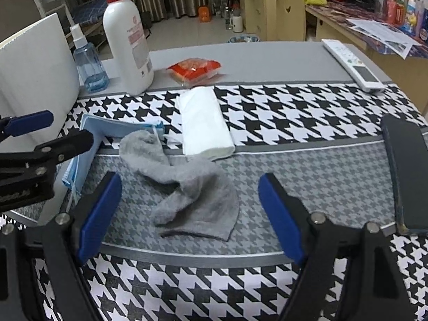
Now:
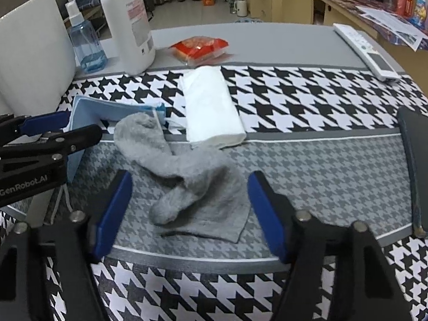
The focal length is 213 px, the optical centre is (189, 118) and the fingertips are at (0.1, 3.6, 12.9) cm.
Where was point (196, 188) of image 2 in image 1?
[190, 191]
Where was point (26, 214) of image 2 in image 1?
[36, 220]
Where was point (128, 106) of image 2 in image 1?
[130, 124]
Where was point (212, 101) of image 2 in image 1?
[205, 119]
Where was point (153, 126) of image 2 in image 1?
[154, 142]
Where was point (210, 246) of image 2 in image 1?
[204, 244]
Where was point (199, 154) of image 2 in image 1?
[193, 164]
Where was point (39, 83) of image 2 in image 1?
[46, 102]
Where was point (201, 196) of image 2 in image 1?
[194, 198]
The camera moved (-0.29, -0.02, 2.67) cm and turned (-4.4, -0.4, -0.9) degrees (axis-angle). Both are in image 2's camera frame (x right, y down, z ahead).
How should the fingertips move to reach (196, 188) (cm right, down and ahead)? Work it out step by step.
In image 1: (190, 191)
Lens distortion: too large to triangulate
Depth by eye ≈ 11.4 cm
Right of the camera ≈ 0.4 cm
Down from the camera ≈ 3.9 cm
From the fingertips = (right, down, depth) - fingertips = (0.4, 3.9, 11.4) - (0.1, 3.6, 12.9) = (0.3, 0.3, -1.5) cm
Is that point where the fingertips would close? yes
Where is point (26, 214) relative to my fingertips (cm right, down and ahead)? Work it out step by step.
In image 1: (36, 220)
Lens distortion: too large to triangulate
Depth by eye ≈ 15.5 cm
Right of the camera ≈ -17.0 cm
Down from the camera ≈ 10.0 cm
From the fingertips = (right, down, depth) - fingertips = (-17.0, 10.0, 15.5) - (0.1, 3.6, 12.9) = (-17.1, 6.4, 2.6) cm
Is that point where the fingertips would close? no
